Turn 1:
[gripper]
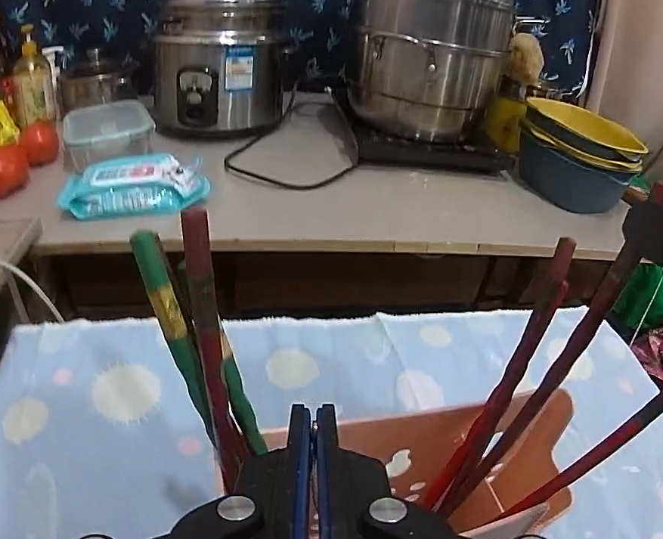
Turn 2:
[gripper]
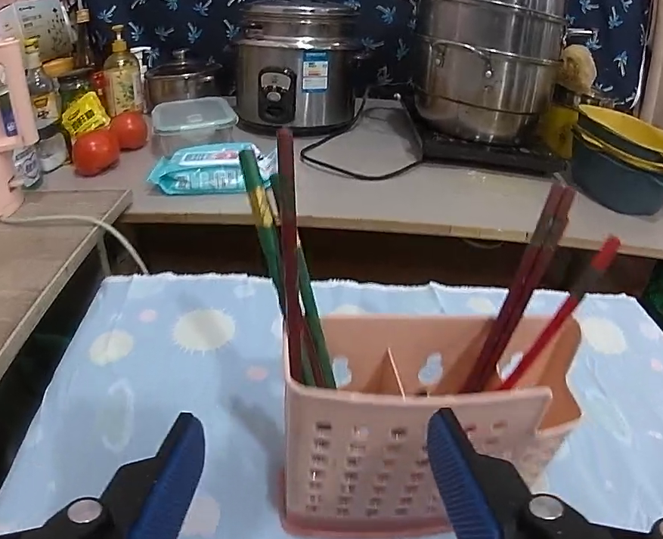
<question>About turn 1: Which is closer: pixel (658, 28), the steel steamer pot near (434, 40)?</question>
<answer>The steel steamer pot near (434, 40).</answer>
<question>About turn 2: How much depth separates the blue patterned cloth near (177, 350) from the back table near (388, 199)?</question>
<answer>255 mm.</answer>
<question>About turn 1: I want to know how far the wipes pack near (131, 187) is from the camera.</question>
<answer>546 mm.</answer>
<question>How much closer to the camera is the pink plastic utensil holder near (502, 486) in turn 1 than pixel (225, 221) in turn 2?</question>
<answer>364 mm.</answer>
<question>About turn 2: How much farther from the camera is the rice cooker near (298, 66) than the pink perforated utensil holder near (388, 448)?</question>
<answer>554 mm.</answer>
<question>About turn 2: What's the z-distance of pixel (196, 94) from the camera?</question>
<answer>963 mm.</answer>
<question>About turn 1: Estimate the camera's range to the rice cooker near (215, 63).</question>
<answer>686 mm.</answer>
